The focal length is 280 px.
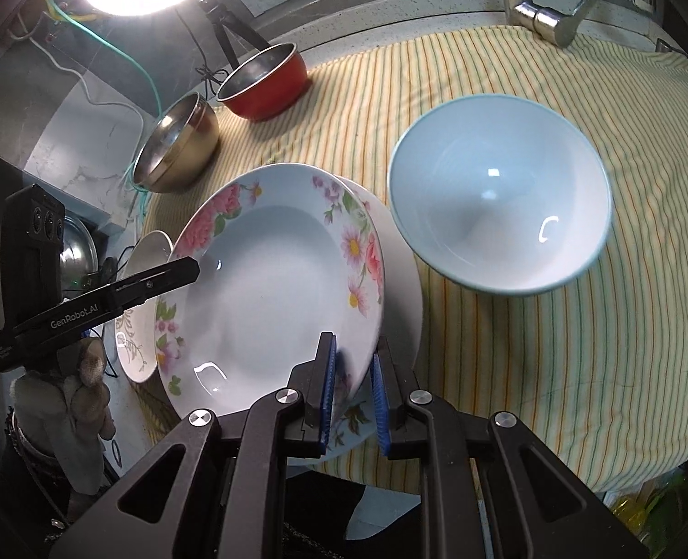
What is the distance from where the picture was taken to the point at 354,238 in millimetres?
134

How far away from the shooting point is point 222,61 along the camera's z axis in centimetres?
39.5

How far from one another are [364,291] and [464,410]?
9.2 cm

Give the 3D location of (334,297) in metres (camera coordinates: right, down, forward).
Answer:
(-0.005, 0.010, 0.149)

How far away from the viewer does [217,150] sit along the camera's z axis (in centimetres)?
31.1

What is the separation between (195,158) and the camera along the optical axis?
0.271 meters

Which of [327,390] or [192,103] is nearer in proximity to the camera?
[327,390]

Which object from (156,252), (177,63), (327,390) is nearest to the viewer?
(327,390)

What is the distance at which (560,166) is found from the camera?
104mm

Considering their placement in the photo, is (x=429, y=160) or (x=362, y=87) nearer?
(x=429, y=160)

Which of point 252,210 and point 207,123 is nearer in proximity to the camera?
point 252,210

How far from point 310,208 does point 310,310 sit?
0.058 meters

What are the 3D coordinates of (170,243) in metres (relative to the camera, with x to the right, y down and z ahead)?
(-0.179, -0.036, 0.248)

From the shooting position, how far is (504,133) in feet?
0.396

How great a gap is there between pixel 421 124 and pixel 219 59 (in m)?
0.525

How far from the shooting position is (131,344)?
287mm

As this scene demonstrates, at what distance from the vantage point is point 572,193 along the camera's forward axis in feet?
0.324

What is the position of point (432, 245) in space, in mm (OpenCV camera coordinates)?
(39, -15, 119)

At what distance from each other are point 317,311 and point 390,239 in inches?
2.19

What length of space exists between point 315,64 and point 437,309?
408mm

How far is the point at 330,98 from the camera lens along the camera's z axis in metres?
0.245

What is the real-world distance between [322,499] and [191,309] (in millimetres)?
433

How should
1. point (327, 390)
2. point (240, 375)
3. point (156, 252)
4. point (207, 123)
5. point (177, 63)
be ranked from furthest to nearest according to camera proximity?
point (177, 63)
point (156, 252)
point (207, 123)
point (240, 375)
point (327, 390)
